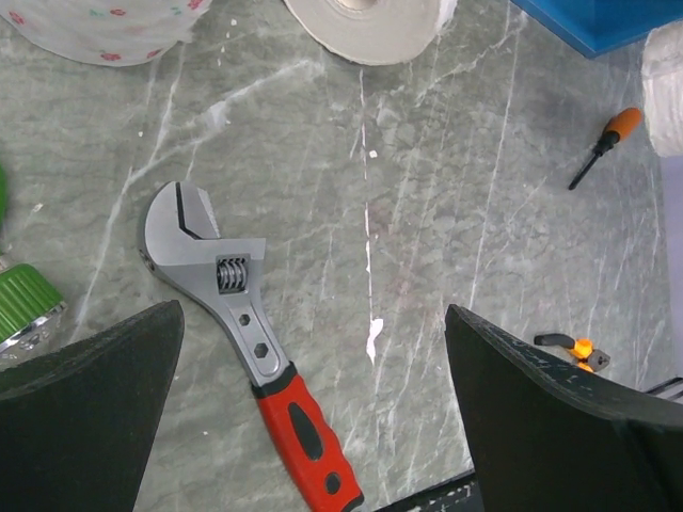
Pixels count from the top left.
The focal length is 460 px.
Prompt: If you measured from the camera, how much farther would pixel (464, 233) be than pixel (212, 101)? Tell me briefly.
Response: Something like 13.5 cm.

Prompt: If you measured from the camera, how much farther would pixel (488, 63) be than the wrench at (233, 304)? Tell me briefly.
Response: Something like 18.5 cm.

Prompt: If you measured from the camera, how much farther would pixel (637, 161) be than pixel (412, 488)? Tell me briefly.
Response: Something like 30.8 cm.

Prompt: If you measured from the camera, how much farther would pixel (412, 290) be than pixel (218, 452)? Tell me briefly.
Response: Something like 10.3 cm.

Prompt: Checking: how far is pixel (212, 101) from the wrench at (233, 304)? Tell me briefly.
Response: The distance is about 11.8 cm.

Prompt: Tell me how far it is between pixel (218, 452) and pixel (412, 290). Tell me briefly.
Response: It comes to 18.2 cm.

